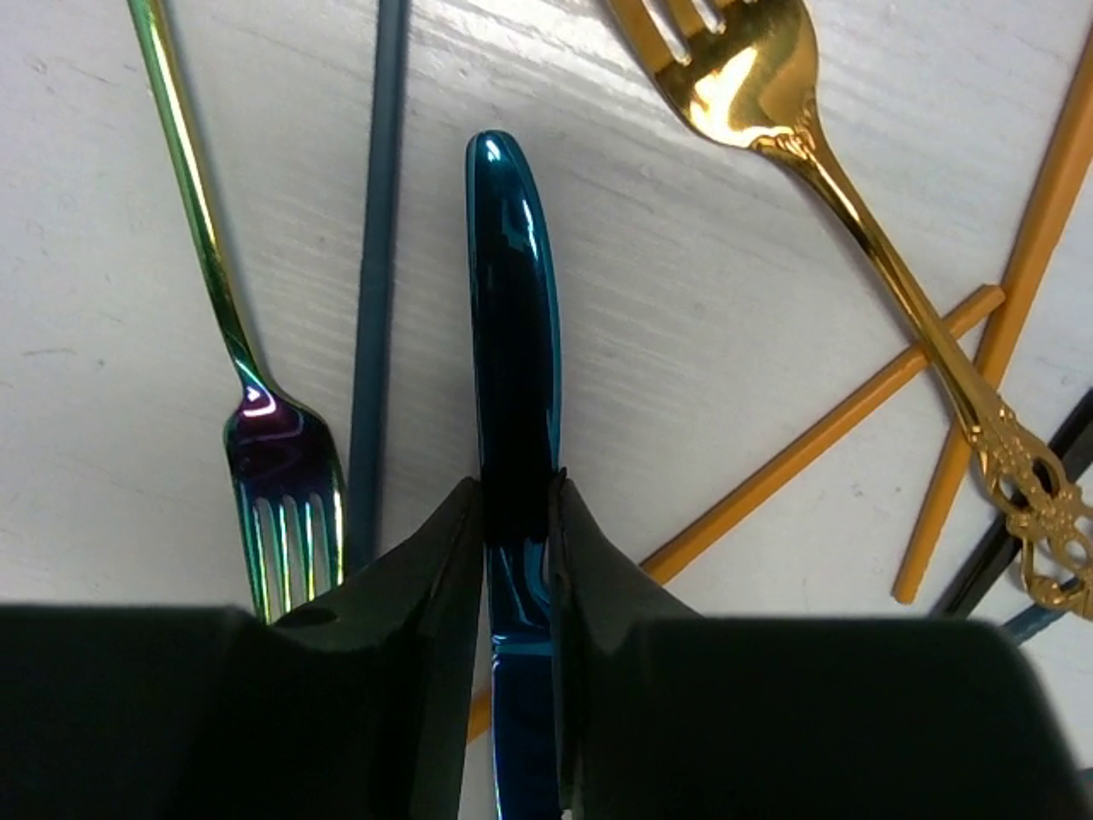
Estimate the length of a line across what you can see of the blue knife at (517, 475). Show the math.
Physical size ≈ 1.5 cm
Edges: (481, 477), (555, 474)
Size in pixels = √((555 − 481)² + (477 − 474)²) = 74 px
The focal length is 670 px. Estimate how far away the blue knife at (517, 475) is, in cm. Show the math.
Distance from the camera = focal length × physical size / size in pixels = 670 × 1.5 / 74 = 13.6 cm
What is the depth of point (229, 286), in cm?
12.8
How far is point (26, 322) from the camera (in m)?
0.132
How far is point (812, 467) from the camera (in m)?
0.148
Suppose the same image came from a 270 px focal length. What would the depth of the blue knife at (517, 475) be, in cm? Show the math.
Distance from the camera = focal length × physical size / size in pixels = 270 × 1.5 / 74 = 5.5 cm
